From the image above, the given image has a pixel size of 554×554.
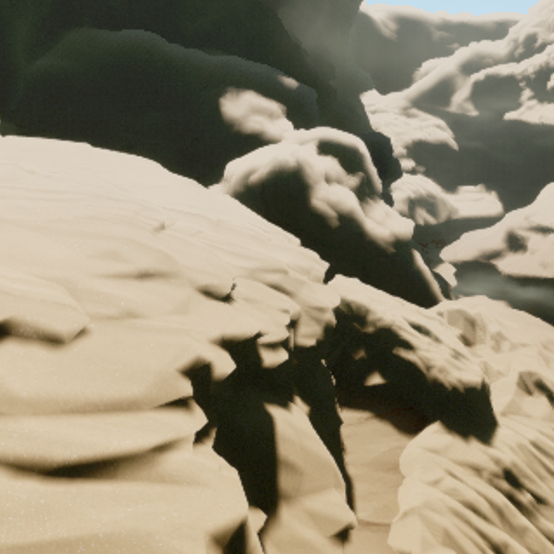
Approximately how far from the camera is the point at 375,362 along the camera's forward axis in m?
15.7

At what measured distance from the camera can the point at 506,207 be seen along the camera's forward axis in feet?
185

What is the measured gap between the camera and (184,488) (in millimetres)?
6044

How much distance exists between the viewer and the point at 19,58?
103 ft

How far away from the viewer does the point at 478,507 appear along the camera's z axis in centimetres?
1233

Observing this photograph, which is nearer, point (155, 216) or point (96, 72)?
point (155, 216)

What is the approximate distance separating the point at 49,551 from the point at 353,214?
62.1 feet

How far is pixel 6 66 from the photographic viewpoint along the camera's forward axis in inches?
1204

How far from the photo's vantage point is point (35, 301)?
7.57m

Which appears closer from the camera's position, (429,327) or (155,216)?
(155,216)

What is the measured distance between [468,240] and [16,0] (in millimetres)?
30257

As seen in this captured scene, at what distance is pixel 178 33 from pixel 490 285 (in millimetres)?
27226

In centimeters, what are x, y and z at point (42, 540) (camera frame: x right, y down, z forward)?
(-212, 242, 499)

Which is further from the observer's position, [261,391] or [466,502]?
[466,502]

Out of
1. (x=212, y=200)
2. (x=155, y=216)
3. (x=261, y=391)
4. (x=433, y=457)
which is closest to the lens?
(x=261, y=391)

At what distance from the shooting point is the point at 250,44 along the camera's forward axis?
43027mm

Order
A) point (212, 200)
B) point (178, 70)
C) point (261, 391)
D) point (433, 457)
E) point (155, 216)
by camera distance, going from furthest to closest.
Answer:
point (178, 70) → point (212, 200) → point (433, 457) → point (155, 216) → point (261, 391)

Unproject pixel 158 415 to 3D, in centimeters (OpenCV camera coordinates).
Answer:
(-143, 173, 679)

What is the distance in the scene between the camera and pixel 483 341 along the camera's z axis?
19.2m

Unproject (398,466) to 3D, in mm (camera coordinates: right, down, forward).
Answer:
(3038, 4725, 13124)

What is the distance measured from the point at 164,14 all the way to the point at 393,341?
107 feet

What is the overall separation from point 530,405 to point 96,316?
14107mm

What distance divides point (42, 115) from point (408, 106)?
49959 mm
